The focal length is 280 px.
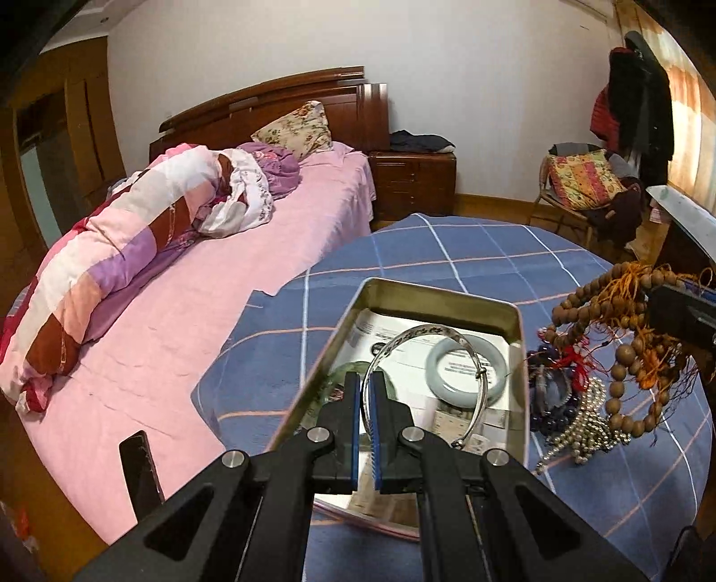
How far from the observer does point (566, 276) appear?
31.1 cm

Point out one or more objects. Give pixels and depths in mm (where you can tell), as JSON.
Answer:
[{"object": "pale jade bangle", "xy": [465, 376]}, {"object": "open metal tin", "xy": [515, 323], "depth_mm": 217}, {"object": "blue checked cloth", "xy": [447, 250], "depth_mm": 360}, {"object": "nightstand", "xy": [412, 183], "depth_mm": 1541}, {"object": "thin silver bangle", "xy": [443, 331]}, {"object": "cushion", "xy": [581, 183], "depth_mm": 965}]

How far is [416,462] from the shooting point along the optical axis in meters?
0.069

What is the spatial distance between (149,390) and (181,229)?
54.8 centimetres

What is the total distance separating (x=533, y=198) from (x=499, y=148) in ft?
1.707

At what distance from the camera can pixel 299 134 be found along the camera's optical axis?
1.348 metres

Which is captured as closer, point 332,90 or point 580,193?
point 580,193

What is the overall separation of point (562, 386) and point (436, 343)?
0.408 ft

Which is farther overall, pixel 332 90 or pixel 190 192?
pixel 332 90

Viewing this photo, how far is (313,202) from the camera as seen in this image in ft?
3.104

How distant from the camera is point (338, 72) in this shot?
1285 mm

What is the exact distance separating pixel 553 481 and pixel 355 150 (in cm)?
180.9

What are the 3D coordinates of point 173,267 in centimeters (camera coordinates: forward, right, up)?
(68.7, -56.4, 12.6)

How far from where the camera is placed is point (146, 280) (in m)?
0.629

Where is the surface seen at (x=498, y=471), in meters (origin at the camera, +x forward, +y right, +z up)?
(0.058, 0.037, -0.044)

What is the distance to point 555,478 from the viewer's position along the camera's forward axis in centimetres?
14.3

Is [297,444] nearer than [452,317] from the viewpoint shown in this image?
Yes

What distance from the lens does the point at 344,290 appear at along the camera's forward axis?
306 mm
